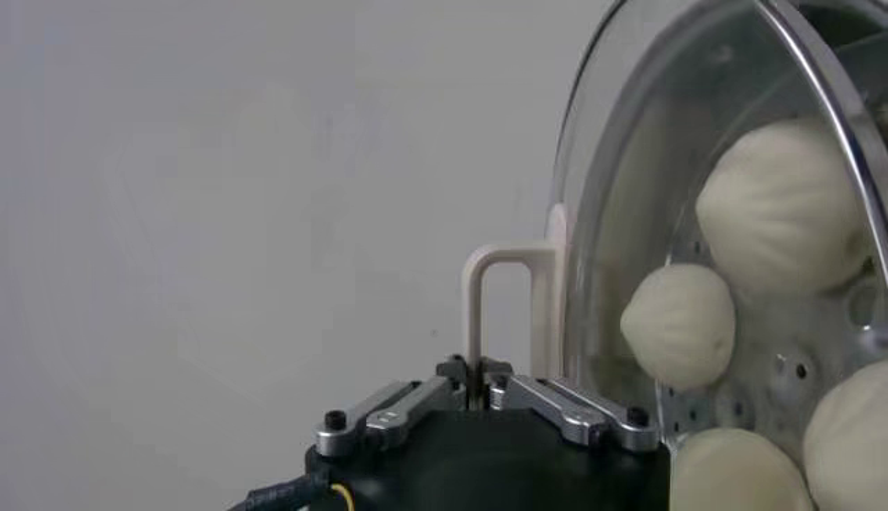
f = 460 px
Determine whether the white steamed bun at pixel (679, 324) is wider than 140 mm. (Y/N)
N
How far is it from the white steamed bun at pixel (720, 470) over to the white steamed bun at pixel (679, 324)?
around 77 mm
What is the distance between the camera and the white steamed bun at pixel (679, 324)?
around 258 mm
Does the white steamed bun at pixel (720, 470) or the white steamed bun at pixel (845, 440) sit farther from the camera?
the white steamed bun at pixel (720, 470)
